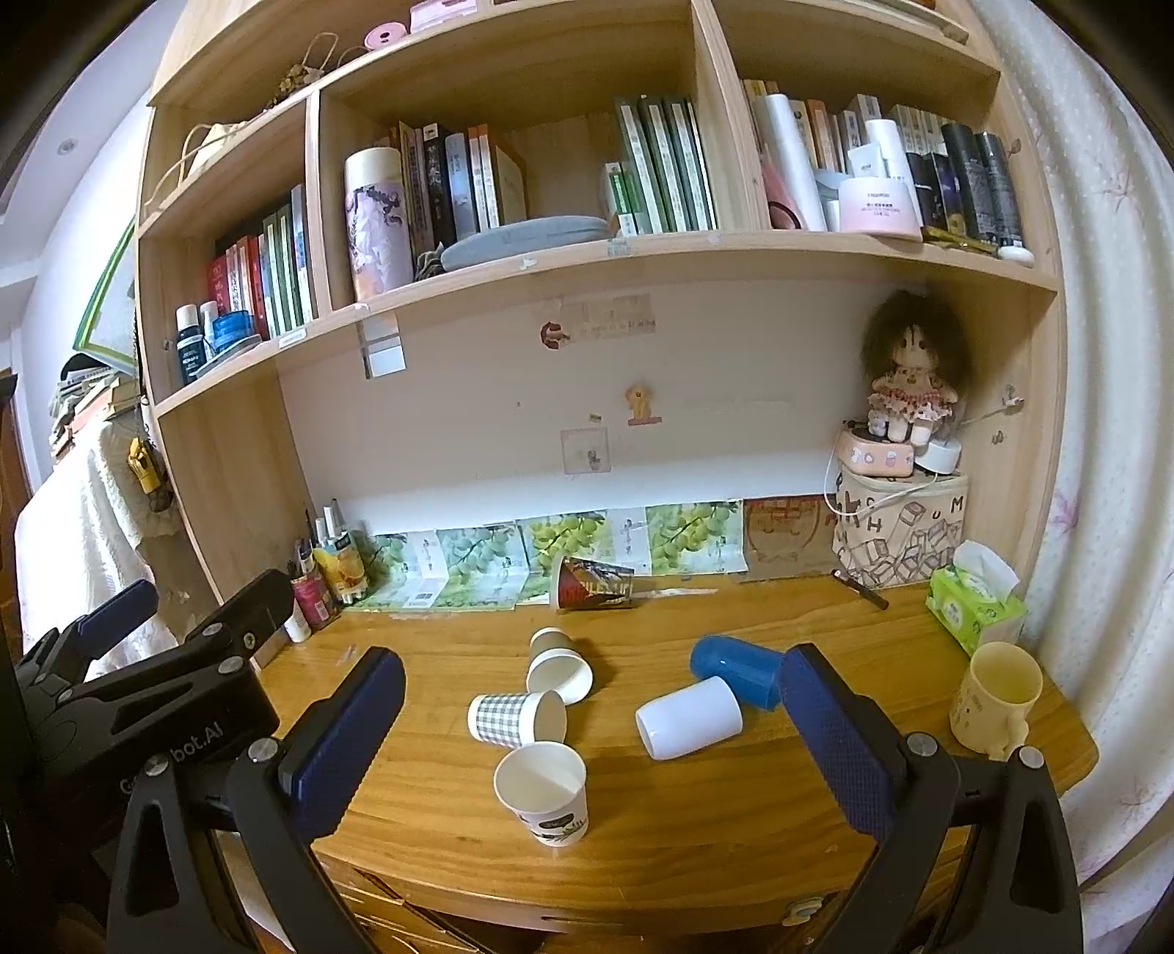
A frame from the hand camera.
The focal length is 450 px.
A hand reaching in from which edge of the photo is less likely to knock the doll, left or right?

left

To set a sponge in the opposite half of the image from the tissue pack, should the robot put it in the right or left half?

left

Suppose a camera move to centre the patterned bag @ column 899, row 540 is too large. Which side of centre will the patterned bag @ column 899, row 540 end up on, right or left?

left

With only the camera's flash as light, would the red printed cup @ column 591, row 584 receive less flash light than the blue plastic cup @ column 737, row 670?

yes

To help someone find the tissue pack, should I tell them to look left of the red printed cup @ column 591, row 584 in the image?

no

Dragging the mouse pointer from the doll to the olive paper cup @ column 560, row 665 in this image, which way would it move, left or right?

left

